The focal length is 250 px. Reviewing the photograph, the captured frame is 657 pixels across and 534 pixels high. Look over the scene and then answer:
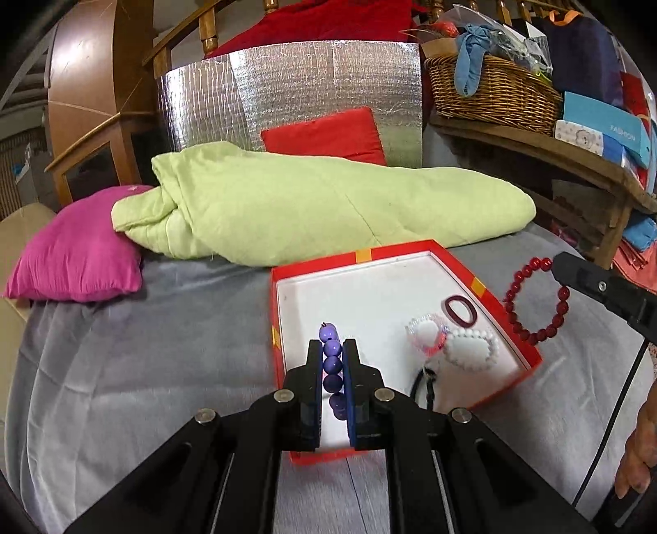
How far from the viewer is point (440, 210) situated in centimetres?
39.8

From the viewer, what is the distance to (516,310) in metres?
0.283

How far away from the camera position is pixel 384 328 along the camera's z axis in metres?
0.287

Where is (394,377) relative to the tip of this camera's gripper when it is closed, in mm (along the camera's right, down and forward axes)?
(68, 62, 106)

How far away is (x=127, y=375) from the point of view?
25.5 centimetres

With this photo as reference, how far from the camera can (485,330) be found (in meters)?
0.259

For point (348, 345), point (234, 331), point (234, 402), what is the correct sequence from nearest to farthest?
point (348, 345) < point (234, 402) < point (234, 331)

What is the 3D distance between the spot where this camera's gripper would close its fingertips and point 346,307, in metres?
0.194

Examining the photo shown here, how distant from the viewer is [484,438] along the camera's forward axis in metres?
0.053

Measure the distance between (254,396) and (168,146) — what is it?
0.969m

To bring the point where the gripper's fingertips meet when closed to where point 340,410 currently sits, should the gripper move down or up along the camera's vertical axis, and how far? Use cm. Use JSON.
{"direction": "down", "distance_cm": 2.8}

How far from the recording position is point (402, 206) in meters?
0.395

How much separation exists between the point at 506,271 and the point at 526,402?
25.1 cm

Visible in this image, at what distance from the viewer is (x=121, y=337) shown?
320 millimetres

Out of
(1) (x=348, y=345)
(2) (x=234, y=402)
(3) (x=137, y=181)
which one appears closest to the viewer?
(1) (x=348, y=345)

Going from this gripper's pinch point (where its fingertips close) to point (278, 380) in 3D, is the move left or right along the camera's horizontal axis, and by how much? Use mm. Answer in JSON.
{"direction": "left", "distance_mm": 46}

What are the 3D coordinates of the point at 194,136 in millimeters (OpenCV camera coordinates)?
(-501, -545, 737)

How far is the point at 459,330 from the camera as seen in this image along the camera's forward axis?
10.25 inches

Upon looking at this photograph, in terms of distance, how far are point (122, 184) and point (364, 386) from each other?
3.038 feet

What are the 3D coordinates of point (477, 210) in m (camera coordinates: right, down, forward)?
(0.281, -0.135, 0.401)

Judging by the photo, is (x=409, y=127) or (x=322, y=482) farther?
(x=409, y=127)

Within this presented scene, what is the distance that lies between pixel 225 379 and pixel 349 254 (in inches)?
9.65

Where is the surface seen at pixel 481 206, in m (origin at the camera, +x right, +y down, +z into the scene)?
(0.294, -0.144, 0.402)

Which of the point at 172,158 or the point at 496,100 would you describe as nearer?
the point at 172,158

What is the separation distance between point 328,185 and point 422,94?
77.4 centimetres

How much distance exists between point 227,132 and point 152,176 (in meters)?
0.322

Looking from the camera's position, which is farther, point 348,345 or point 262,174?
point 262,174
